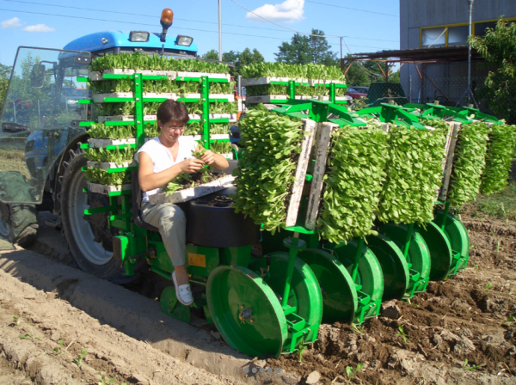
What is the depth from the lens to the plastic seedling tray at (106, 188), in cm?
432.8
